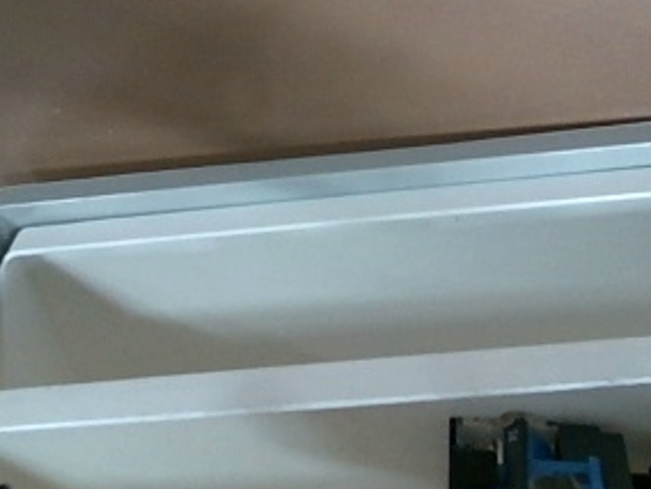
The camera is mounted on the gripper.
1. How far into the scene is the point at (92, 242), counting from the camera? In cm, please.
Estimated at 25.9 centimeters.
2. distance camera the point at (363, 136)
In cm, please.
I'd say 26.0 centimeters.
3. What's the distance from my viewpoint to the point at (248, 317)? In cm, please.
Its depth is about 26.9 centimeters.
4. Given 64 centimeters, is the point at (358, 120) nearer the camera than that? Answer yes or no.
yes
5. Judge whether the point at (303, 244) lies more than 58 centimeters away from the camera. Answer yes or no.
no
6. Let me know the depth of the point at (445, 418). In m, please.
The camera is 0.199 meters from the point at (445, 418).
